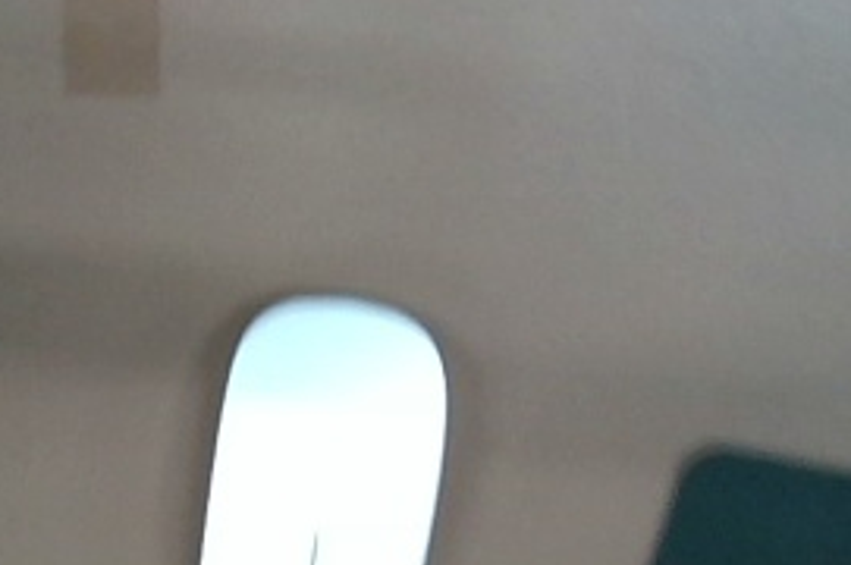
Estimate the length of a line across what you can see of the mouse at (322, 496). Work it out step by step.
True size ~ 6.0 cm
Edge pixels: (213, 481), (433, 512)
Apparent size = sqrt((433 - 213)**2 + (512 - 481)**2) = 222 px
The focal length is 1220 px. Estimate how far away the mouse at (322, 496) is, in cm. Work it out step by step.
Depth = focal length * true size / apparent size = 1220 * 6.0 / 222 = 33.0 cm
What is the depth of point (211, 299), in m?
0.322
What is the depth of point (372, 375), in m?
0.321
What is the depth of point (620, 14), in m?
0.307
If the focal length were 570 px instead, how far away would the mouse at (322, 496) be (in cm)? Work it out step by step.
Depth = focal length * true size / apparent size = 570 * 6.0 / 222 = 15.4 cm
